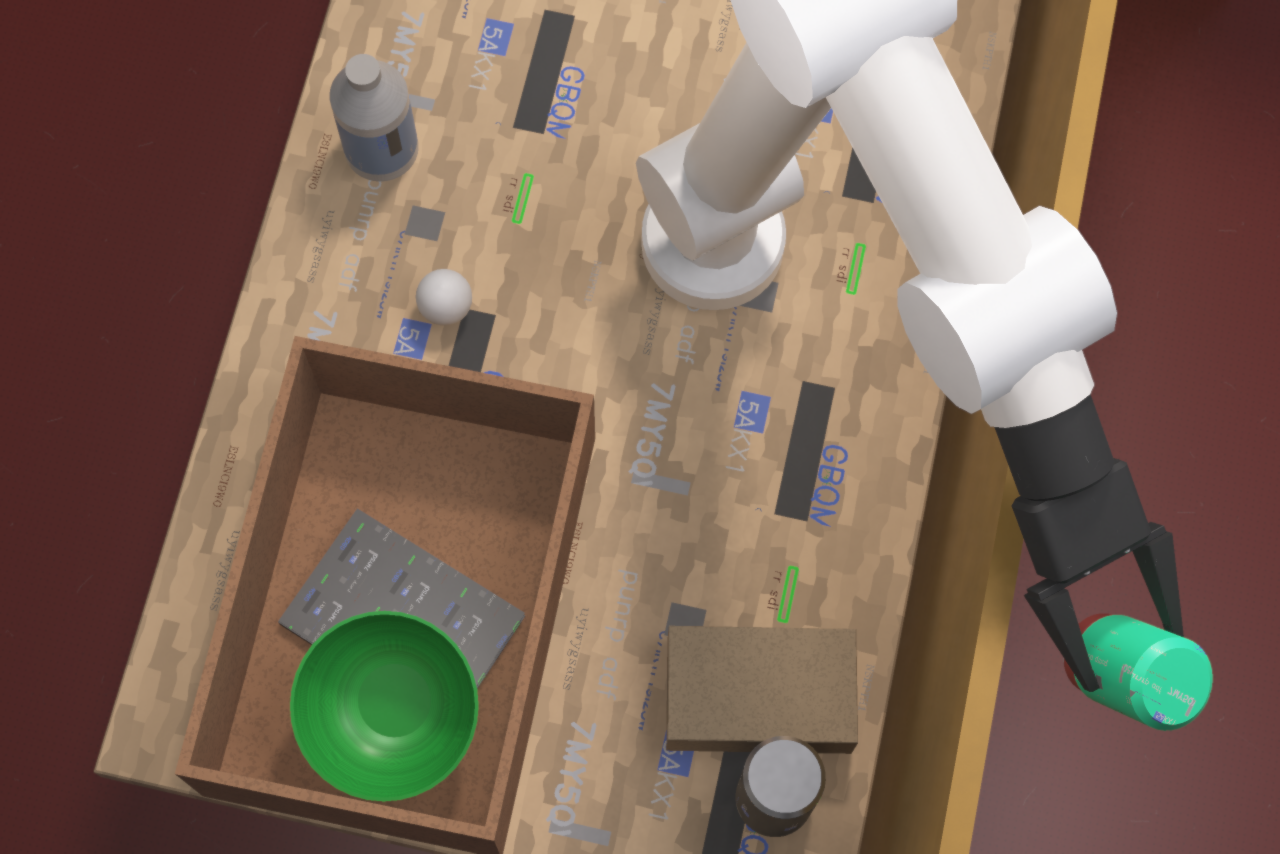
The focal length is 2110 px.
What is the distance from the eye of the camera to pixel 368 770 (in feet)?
5.835

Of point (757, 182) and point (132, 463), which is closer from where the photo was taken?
point (757, 182)

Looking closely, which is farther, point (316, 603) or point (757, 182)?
point (316, 603)

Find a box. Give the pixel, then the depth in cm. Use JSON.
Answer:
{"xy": [761, 688], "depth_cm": 177.1}

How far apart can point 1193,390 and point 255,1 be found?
1292 mm

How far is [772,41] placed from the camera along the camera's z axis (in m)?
1.338

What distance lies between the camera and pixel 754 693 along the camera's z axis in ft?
5.806

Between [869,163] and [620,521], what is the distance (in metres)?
0.587

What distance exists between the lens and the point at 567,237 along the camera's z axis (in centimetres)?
195.8

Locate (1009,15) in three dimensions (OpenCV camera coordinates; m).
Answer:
(0.356, -0.396, 2.035)

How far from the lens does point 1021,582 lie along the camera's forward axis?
2.513 metres

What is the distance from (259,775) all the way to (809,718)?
46.9 centimetres

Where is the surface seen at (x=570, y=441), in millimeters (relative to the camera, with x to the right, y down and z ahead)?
(-62, 13, 1888)

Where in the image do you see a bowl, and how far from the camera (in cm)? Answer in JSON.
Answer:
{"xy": [384, 705], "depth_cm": 180.0}

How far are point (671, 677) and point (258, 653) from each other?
361 millimetres

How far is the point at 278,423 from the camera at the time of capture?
177.2 cm

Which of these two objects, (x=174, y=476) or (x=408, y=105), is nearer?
(x=408, y=105)

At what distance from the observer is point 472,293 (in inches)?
76.35

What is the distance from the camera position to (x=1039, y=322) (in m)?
1.382
